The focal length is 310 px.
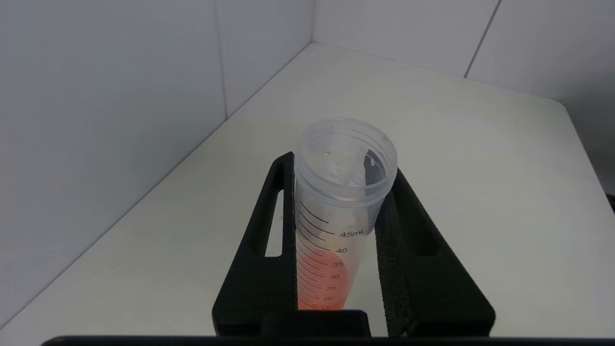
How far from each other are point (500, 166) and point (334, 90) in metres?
0.332

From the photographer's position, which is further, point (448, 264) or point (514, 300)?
point (514, 300)

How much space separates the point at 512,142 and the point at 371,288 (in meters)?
0.412

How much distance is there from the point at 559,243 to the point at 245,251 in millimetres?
472

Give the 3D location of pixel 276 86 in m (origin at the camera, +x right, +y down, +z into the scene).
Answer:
(-0.056, -0.171, 0.633)

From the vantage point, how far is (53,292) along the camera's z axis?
12.07 inches

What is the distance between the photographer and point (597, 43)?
1.921 ft

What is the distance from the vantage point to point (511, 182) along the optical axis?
18.71 inches

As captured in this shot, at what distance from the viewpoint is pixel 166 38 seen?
1.153ft

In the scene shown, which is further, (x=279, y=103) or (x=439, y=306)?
(x=279, y=103)

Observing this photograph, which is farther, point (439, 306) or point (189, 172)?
point (189, 172)

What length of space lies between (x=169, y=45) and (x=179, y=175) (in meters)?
0.170

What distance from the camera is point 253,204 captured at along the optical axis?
0.407 metres

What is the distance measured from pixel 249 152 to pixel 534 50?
61.7 centimetres

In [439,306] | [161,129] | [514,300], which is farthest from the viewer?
[161,129]

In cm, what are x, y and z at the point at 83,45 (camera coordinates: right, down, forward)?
(-19.1, -10.8, 26.6)

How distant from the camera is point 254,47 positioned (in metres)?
0.547

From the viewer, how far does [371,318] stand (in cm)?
30.9

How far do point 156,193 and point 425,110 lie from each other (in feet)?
1.642

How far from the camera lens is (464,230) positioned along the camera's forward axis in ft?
1.316

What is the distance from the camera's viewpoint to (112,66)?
0.977ft

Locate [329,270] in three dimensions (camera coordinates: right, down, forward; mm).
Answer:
(10, 39, 121)

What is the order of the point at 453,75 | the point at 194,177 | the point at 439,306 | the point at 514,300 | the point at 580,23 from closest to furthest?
1. the point at 439,306
2. the point at 514,300
3. the point at 194,177
4. the point at 580,23
5. the point at 453,75
